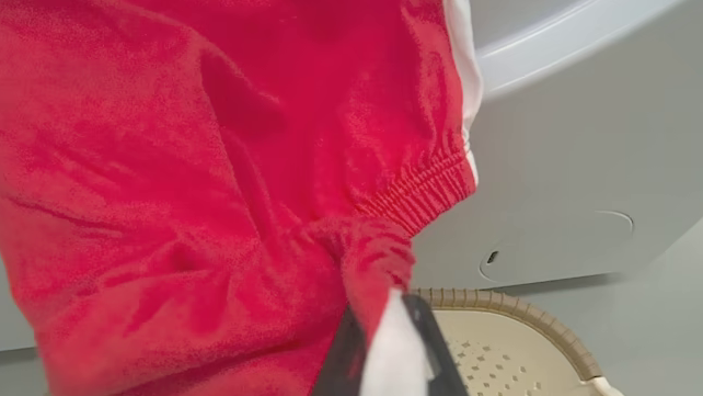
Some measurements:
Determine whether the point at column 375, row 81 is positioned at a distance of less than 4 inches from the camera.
nope
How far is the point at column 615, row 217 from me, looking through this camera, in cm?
approximately 27.7 centimeters
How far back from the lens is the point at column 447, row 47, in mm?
approximately 148 millimeters
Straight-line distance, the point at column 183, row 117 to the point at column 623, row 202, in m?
approximately 0.218 meters
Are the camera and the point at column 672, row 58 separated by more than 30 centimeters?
nope
